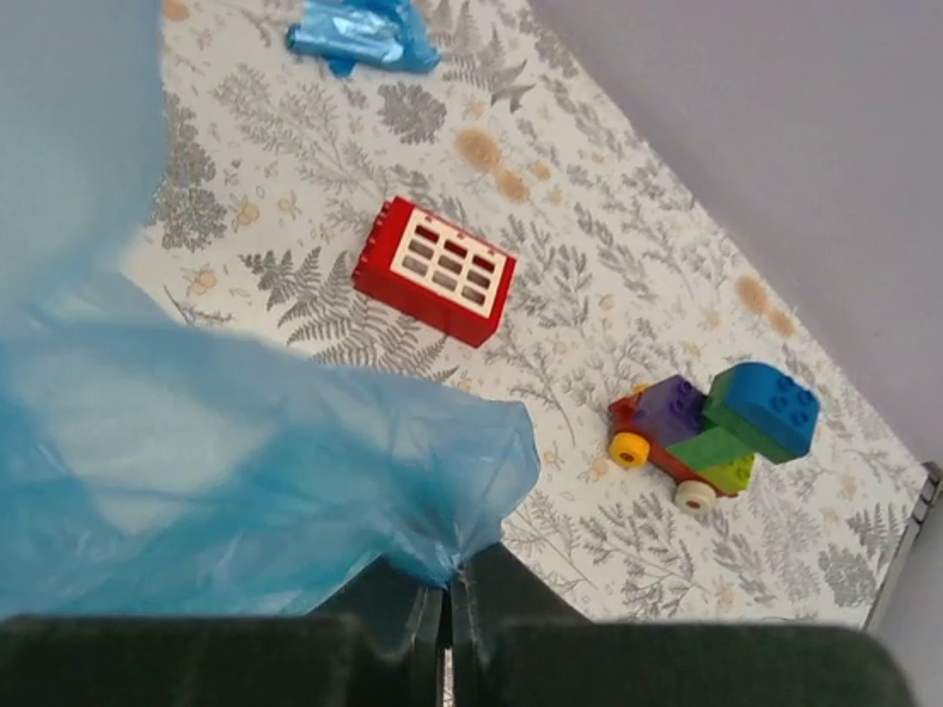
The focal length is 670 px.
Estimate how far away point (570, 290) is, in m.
0.533
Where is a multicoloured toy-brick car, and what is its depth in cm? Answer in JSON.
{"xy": [703, 438], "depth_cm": 44.9}
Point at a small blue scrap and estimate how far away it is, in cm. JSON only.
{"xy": [374, 33], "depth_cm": 50.5}
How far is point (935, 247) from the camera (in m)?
0.558
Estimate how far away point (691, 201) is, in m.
0.635
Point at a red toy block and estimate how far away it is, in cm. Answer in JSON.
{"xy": [423, 264], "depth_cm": 44.1}
